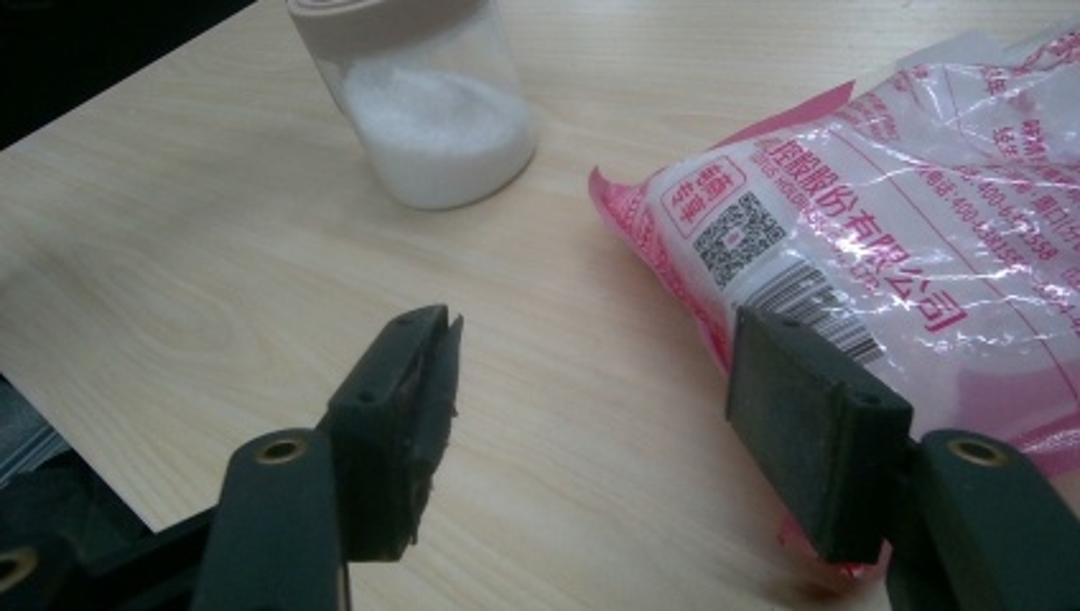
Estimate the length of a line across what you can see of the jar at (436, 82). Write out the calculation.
True size ≈ 7.2 cm
Endpoints: (345, 113), (507, 59)
Size in the image = √((507 - 345)² + (113 - 59)²) = 171 px
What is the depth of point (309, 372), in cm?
21.1
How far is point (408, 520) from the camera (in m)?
0.073
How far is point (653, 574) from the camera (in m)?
0.137
